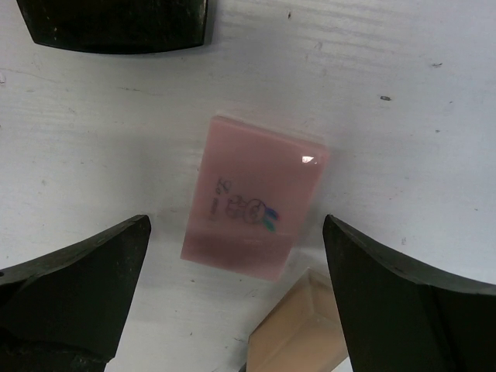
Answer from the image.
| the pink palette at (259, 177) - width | 5.1cm |
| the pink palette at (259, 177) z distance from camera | 13.3cm |
